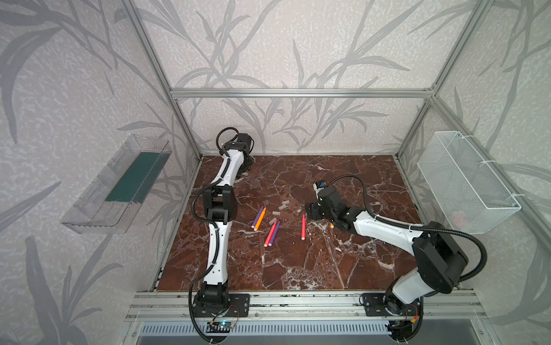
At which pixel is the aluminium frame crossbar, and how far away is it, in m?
(420, 94), 0.969 m
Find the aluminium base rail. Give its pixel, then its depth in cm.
(146, 305), 76.6 cm
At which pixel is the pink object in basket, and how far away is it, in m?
(459, 222), 0.738 m
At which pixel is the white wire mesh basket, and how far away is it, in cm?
(475, 195), 62.5 cm
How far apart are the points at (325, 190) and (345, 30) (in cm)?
61.1
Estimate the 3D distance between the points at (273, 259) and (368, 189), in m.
0.583
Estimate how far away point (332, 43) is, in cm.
83.4
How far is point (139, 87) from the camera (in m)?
0.802
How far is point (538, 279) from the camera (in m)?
0.583
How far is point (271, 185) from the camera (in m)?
1.104
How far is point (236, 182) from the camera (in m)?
1.113
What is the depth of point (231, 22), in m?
0.778
